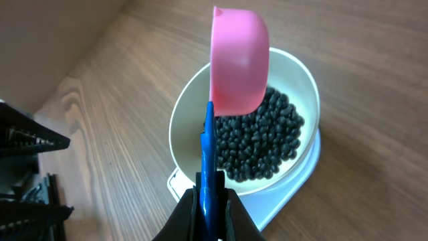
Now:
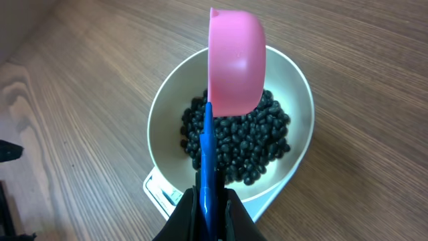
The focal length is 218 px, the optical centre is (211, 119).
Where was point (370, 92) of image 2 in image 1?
[395, 95]
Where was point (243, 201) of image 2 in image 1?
[248, 193]
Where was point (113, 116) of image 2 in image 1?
[146, 120]
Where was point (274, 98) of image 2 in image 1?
[290, 102]
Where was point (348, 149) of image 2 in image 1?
[369, 154]
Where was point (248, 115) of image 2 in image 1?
[262, 117]
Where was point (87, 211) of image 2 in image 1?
[119, 204]
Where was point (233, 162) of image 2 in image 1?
[247, 160]
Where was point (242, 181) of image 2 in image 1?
[255, 180]
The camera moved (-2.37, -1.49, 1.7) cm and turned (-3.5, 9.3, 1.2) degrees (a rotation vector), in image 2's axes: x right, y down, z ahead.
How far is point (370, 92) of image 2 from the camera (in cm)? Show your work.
In image 1: (395, 95)
Lens distortion: small
Without the rotation = (395, 95) rotated by (3.5, -9.3, -1.2) degrees = (342, 82)
Parallax in x = 342 - 370 = -28 px
Pixels from centre = 342 - 211 = 131 px
Depth = (focal length × move right - pixels from centre × move ahead) / parallax = (218 × (-2.37) - 131 × 1.7) / (-28) = (-516.66 - 222.7) / (-28) = -739.36 / (-28) = 26.4 cm
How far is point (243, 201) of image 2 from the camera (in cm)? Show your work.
In image 1: (248, 193)
Lens distortion: small
Without the rotation = (248, 193) rotated by (3.5, -9.3, -1.2) degrees = (213, 177)
Parallax in x = 213 - 243 = -30 px
Pixels from centre = 213 - 211 = 2 px
Depth = (focal length × move right - pixels from centre × move ahead) / parallax = (218 × (-2.37) - 2 × 1.7) / (-30) = (-516.66 - 3.4) / (-30) = -520.06 / (-30) = 17.3 cm
